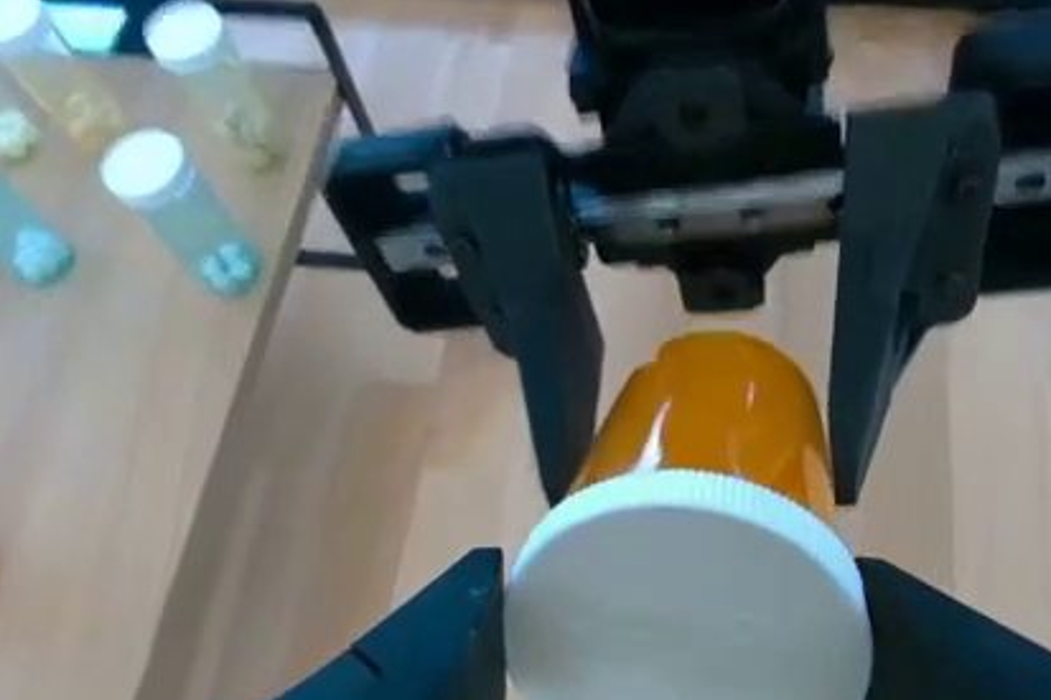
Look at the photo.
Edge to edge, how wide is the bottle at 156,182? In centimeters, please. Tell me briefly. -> The estimated width of the bottle at 156,182 is 2.4 centimeters.
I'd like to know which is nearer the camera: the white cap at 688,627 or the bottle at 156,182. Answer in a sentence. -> Of the white cap at 688,627 and the bottle at 156,182, the lower depth value goes to the white cap.
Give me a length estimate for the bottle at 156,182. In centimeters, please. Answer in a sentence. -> The physical length of the bottle at 156,182 comes to roughly 6.4 centimeters.
